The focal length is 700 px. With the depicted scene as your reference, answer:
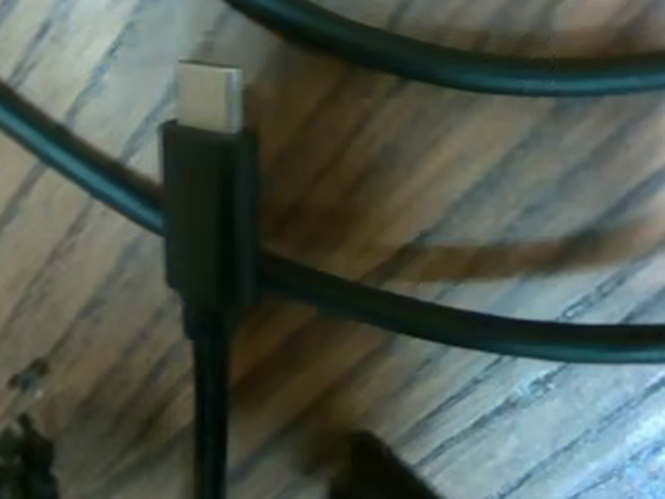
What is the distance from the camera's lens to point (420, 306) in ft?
0.31

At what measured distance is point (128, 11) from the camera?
8.7 cm

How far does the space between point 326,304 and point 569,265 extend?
0.03 metres

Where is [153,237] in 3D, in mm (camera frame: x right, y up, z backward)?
(-25, 2, -96)

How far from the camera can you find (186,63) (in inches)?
3.38

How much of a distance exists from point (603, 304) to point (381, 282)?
29mm

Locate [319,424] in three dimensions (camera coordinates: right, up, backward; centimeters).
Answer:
(-0.2, -2.6, -10.5)

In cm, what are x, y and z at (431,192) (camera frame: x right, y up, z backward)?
(1.3, 0.8, -9.5)

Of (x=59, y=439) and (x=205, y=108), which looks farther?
(x=59, y=439)

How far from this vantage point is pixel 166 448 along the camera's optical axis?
106 mm

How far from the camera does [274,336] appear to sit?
0.10 meters

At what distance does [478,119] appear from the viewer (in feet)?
0.30

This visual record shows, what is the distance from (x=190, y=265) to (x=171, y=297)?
1.7 centimetres

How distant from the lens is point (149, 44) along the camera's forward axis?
0.290 ft

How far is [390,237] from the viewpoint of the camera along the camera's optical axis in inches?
3.82

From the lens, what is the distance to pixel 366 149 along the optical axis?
0.306 ft

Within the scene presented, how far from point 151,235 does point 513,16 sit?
0.180ft

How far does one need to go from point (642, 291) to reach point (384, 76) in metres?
0.04

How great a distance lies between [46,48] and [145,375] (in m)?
0.05

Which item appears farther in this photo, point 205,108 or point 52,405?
point 52,405
